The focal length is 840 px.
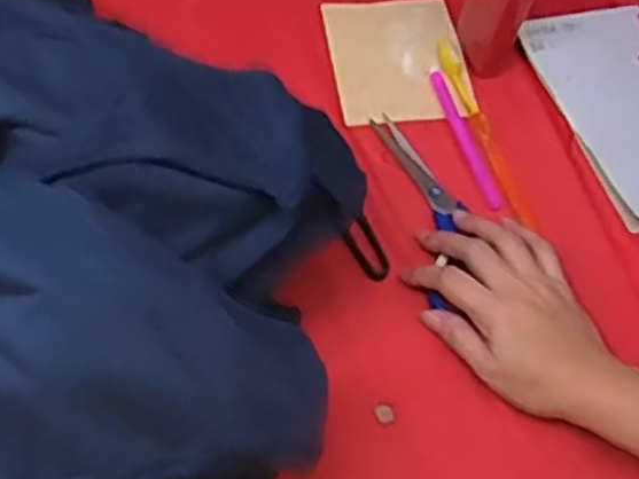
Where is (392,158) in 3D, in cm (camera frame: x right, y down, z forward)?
(5.5, -6.1, 63.1)

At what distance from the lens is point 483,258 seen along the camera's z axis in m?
0.549

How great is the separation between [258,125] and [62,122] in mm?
103

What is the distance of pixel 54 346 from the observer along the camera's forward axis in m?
0.329

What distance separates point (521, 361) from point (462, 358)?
40mm

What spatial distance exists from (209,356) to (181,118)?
133 millimetres

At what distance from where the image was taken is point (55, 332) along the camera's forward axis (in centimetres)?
33.0

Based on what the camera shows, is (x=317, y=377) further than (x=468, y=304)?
No

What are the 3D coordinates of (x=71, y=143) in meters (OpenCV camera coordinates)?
(-0.115, -0.045, 0.385)

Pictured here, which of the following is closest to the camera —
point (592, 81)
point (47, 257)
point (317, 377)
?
point (47, 257)

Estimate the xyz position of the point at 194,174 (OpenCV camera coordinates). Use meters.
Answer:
(-0.062, -0.032, 0.411)

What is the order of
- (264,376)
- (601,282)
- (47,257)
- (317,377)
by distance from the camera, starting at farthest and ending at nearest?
1. (601,282)
2. (317,377)
3. (264,376)
4. (47,257)

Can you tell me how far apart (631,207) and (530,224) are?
0.242ft

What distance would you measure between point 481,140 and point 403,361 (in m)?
0.194

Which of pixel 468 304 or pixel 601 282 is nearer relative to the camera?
pixel 468 304

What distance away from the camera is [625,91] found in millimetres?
675

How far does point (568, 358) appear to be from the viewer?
0.512 meters

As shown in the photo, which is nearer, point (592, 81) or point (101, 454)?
point (101, 454)

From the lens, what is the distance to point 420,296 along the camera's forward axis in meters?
0.568

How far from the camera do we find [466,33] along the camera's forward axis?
69.3cm

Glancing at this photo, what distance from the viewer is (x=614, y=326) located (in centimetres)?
56.9

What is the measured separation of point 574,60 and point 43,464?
51.8 centimetres

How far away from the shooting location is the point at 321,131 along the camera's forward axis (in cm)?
49.0
